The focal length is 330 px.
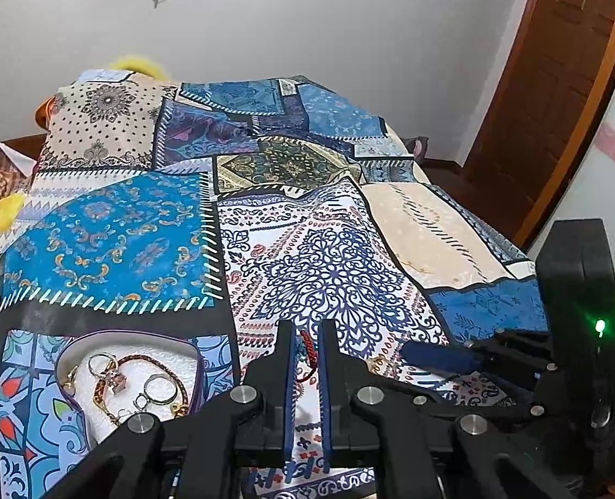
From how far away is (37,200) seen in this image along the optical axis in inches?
15.65

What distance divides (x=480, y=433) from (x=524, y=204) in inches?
79.73

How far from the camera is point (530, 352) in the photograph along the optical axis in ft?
0.55

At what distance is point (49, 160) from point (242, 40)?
1.11 meters

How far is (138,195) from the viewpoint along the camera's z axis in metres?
0.37

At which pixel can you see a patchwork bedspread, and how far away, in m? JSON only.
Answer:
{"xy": [340, 271], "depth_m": 0.263}

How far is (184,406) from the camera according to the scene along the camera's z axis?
0.576 ft

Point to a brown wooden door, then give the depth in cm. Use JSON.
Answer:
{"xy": [551, 77], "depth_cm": 134.3}

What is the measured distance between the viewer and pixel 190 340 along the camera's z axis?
0.781ft

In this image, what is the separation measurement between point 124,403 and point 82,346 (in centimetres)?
5.1

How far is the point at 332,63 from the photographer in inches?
57.23

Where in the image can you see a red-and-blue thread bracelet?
[305, 350]

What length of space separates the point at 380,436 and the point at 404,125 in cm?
206.4

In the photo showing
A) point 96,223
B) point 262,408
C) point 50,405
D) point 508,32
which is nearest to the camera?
point 262,408

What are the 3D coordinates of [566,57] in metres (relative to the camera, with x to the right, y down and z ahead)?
(1.458, -1.081, 1.206)

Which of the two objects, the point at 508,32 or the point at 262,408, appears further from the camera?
the point at 508,32

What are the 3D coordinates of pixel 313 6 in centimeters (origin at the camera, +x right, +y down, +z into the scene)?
(2.4, -109.4, 121.1)

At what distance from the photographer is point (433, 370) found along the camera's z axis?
0.21 meters

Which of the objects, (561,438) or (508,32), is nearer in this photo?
(561,438)

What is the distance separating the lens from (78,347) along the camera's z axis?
0.582 ft
